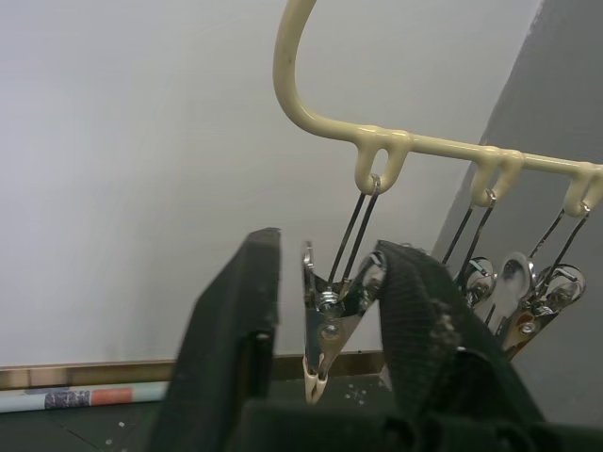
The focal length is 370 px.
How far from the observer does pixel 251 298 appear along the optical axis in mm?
70

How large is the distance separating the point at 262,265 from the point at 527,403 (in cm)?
5.3

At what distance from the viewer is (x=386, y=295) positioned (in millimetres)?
90

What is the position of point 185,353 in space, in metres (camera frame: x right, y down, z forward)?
(-0.020, 0.021, 0.063)

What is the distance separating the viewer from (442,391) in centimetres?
6.6

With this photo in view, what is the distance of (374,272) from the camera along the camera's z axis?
9.5cm

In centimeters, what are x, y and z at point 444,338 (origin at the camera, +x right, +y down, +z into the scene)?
(2.6, 2.0, 6.6)

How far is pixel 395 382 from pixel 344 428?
35mm

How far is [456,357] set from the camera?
64 mm

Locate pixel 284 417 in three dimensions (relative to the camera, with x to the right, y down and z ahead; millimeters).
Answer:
(-2, 24, 47)

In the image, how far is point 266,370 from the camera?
65 millimetres

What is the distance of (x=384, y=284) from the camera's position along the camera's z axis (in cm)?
9.2

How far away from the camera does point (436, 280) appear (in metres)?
0.077

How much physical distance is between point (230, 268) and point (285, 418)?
0.125 ft

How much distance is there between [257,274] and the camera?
76mm
